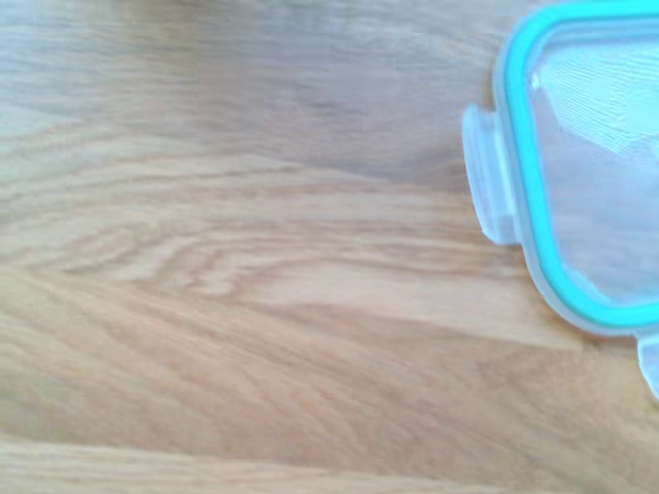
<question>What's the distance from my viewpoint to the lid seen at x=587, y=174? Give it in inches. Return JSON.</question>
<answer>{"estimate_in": 9.8}</answer>
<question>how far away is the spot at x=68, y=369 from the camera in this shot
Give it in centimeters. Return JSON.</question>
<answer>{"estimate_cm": 19.8}</answer>
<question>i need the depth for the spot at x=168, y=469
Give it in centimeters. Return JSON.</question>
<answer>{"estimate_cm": 20.2}</answer>
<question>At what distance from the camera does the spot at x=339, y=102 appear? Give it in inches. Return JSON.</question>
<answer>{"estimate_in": 9.0}</answer>
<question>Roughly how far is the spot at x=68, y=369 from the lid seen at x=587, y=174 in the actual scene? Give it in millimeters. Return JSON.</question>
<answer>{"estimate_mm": 204}</answer>
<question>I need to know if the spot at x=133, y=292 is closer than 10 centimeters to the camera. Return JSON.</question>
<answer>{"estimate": false}</answer>
